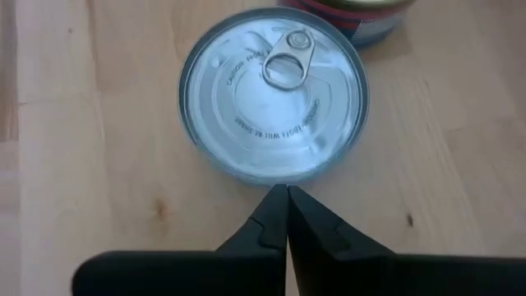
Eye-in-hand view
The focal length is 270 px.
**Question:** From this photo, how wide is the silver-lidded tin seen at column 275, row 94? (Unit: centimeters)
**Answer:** 8.4 cm

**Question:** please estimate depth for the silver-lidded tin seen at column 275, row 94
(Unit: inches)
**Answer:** 4.8 in

